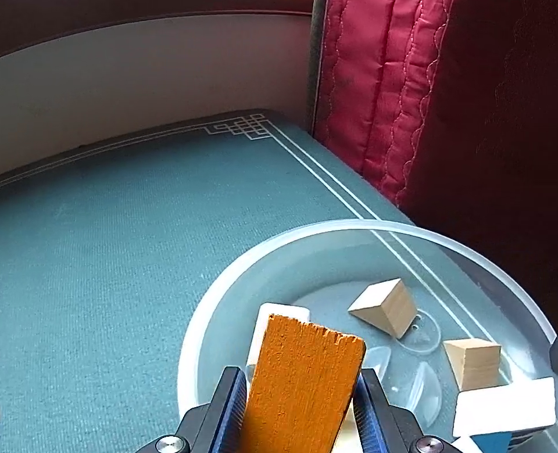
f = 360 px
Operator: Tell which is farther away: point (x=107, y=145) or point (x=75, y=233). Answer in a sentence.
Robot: Point (x=107, y=145) lies farther out.
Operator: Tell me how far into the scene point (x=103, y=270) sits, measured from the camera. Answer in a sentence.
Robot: It's roughly 24.1 cm from the lens.
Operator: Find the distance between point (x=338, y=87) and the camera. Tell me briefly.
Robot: Depth: 37.0 cm.
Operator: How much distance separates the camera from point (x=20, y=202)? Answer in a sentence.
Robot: Point (x=20, y=202) sits about 30.9 cm away.
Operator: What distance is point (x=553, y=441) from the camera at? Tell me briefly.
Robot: 13.2 cm or so.
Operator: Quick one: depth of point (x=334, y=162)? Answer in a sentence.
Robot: Its depth is about 38.3 cm.
